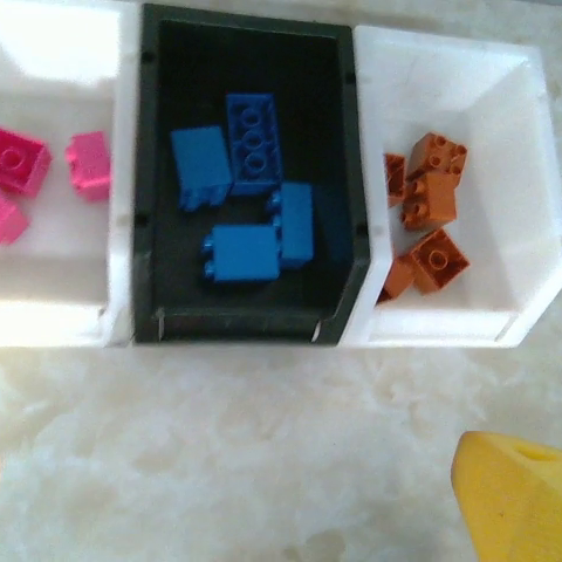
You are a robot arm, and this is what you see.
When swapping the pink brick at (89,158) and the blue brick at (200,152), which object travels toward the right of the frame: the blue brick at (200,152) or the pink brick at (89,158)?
the pink brick

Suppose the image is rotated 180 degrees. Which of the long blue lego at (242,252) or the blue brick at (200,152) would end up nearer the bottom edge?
the blue brick

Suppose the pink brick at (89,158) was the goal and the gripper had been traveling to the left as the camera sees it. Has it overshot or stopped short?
stopped short

